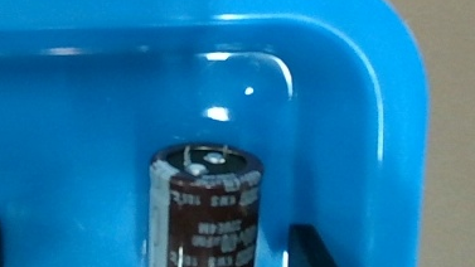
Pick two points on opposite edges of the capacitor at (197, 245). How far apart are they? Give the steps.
Real span ≈ 2.8 cm
Edges: (148, 242), (255, 250)
Apparent span = sqrt((255 - 148)^2 + (250 - 242)^2) = 107 px
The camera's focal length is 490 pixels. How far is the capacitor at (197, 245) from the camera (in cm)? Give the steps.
Depth = focal length * real span / apparent span = 490 * 2.8 / 107 = 12.8 cm
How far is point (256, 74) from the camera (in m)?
0.141
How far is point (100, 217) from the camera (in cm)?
14.7
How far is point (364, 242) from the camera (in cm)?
11.7
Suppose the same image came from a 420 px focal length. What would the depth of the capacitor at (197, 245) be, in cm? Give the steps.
Depth = focal length * real span / apparent span = 420 * 2.8 / 107 = 11.0 cm
